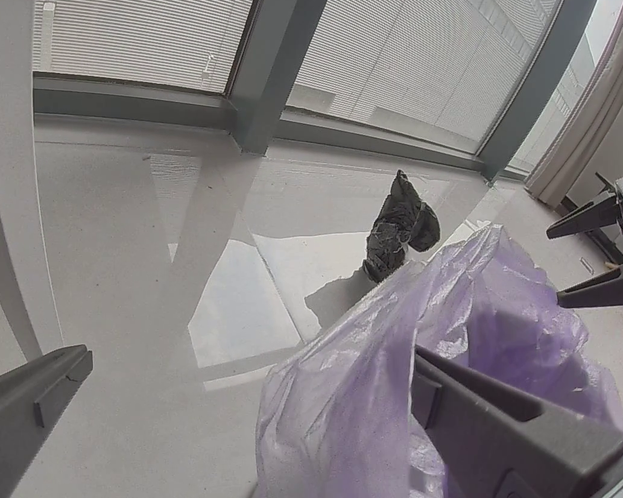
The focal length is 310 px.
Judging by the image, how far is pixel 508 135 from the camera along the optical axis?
1.400 metres

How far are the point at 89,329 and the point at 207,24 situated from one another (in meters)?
0.639

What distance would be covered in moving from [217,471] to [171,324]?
0.546 ft

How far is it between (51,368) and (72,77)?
2.282 feet

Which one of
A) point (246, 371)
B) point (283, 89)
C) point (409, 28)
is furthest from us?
point (409, 28)

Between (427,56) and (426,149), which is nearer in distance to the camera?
(427,56)

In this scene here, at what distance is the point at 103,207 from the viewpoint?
1.265ft

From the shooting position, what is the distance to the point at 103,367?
0.869 feet

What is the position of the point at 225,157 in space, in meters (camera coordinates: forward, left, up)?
(0.622, 0.178, 0.194)

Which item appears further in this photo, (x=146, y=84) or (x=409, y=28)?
(x=409, y=28)

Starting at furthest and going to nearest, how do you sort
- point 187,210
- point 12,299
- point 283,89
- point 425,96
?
point 425,96 → point 283,89 → point 187,210 → point 12,299

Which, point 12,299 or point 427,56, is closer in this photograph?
point 12,299

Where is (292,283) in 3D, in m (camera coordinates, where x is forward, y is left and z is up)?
(0.481, 0.027, -0.052)

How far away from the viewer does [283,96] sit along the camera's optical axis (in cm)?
61.0

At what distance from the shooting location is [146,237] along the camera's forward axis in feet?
1.296

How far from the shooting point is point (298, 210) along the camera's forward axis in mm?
610

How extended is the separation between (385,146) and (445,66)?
38.1cm

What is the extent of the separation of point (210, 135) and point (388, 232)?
447 millimetres

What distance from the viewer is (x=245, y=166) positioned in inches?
24.89

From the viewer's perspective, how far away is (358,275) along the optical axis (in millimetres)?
569

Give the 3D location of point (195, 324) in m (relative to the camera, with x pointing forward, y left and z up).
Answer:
(0.354, 0.134, -0.093)

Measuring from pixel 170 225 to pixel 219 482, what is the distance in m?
0.339

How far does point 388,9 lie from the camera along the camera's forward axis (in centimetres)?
72.1
